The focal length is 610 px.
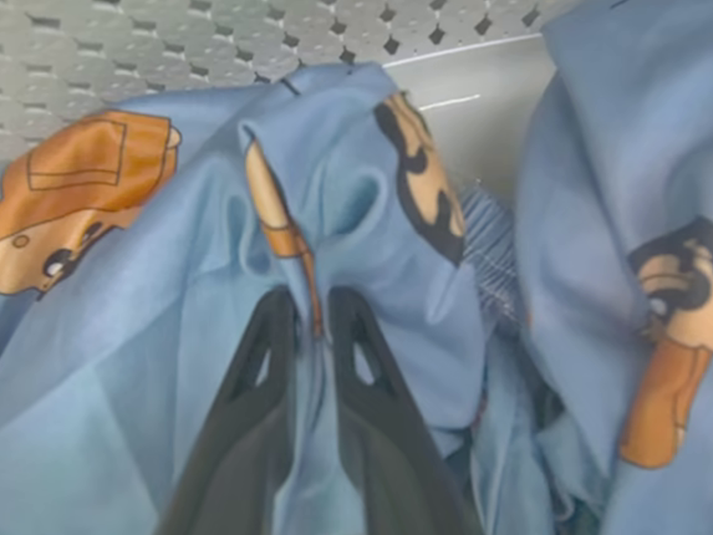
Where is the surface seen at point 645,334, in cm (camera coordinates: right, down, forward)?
(5.5, 1.3, 12.1)

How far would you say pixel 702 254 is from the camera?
0.107 m

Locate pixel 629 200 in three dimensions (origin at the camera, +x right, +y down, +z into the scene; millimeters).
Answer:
(50, -12, 116)

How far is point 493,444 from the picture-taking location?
13.4 cm

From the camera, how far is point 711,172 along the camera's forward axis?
0.107 meters

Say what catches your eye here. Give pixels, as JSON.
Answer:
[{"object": "clothes", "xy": [105, 378]}]

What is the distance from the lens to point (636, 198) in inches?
4.53

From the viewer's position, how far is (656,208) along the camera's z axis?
11.4 cm

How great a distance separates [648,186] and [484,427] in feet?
0.195

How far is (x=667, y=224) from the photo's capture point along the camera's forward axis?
113 mm

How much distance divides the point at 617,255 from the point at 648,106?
0.028 metres

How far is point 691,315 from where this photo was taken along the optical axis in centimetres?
11.0

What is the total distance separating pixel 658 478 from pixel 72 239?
4.93 inches

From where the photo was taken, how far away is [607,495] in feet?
0.409
